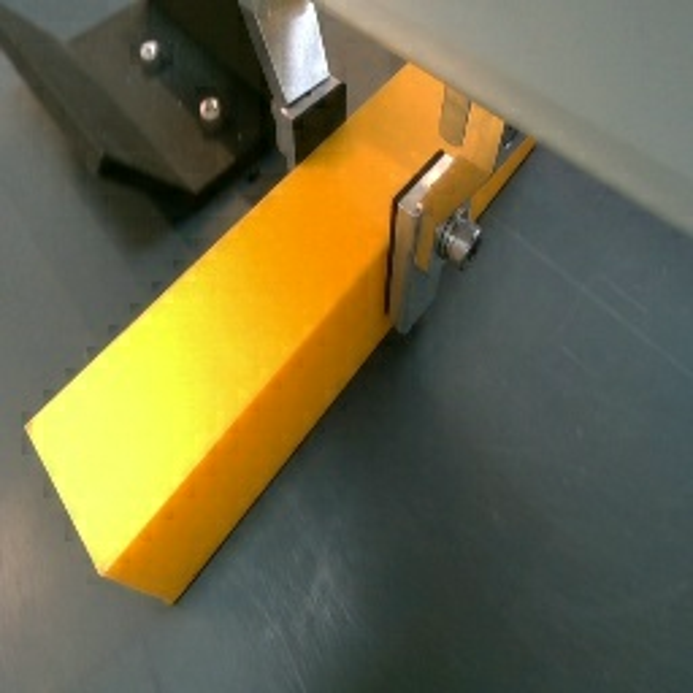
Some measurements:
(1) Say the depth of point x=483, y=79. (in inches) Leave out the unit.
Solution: 2.4
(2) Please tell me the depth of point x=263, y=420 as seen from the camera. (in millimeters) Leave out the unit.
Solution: 105
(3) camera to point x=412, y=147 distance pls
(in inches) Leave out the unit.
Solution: 5.1
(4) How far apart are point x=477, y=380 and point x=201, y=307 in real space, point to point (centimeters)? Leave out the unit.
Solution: 9.1
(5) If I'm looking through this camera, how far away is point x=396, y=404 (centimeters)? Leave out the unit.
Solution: 14.1
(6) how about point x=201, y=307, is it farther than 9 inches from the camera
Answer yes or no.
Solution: no
